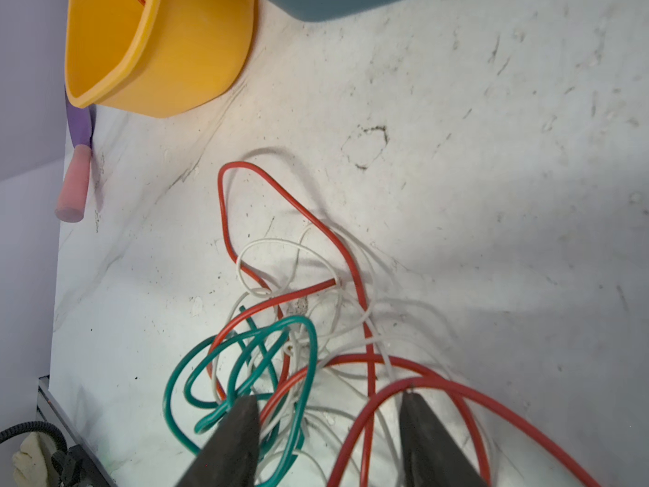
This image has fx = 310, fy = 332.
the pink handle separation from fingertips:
392 millimetres.
